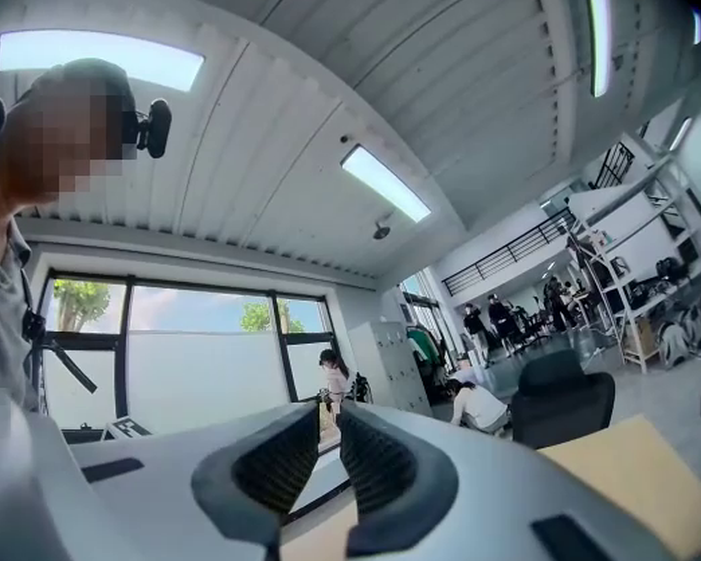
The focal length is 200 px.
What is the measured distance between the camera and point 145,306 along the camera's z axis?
1.478 meters

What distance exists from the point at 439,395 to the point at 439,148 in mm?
3962

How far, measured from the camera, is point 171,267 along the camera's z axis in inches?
63.60

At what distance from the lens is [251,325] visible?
7.451ft

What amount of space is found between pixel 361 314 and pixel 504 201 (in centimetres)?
294.4

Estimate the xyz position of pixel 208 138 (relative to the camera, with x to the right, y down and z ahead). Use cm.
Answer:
(-98.4, -106.0, 112.8)

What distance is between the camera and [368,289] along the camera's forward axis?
155.15 inches

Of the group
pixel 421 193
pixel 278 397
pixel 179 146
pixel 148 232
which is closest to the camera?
pixel 179 146

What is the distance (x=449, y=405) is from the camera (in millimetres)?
2984

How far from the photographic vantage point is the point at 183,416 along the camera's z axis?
1268 millimetres

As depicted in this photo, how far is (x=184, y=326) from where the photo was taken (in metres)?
1.697

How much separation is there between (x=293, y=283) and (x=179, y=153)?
1.996 m

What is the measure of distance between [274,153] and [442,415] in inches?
162.71

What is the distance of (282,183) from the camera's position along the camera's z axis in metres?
1.716

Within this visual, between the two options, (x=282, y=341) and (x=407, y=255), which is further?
(x=407, y=255)

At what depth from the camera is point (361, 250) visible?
10.173ft

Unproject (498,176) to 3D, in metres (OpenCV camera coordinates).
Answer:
(2.024, -1.442, 2.364)

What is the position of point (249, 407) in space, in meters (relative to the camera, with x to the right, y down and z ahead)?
(-1.068, 1.345, 1.756)

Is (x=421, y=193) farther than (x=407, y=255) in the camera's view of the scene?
No

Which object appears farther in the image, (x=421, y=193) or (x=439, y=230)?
(x=439, y=230)

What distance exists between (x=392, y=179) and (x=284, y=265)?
65.59 inches

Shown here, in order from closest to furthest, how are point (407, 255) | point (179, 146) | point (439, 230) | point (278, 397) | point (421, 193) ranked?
1. point (179, 146)
2. point (278, 397)
3. point (421, 193)
4. point (439, 230)
5. point (407, 255)

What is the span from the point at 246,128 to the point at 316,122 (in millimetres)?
512
